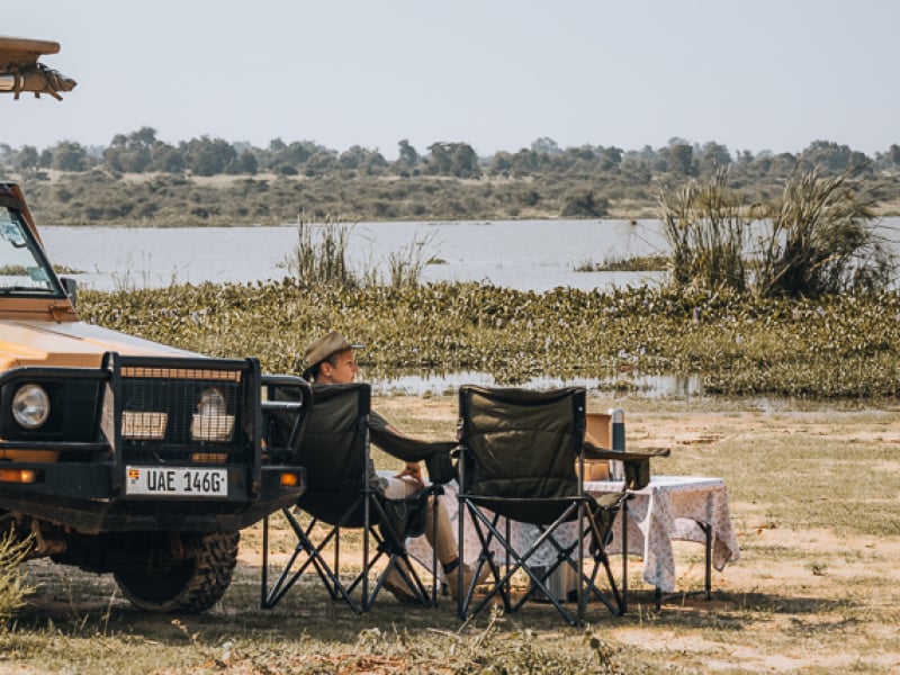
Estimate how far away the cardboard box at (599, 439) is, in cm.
1580.3
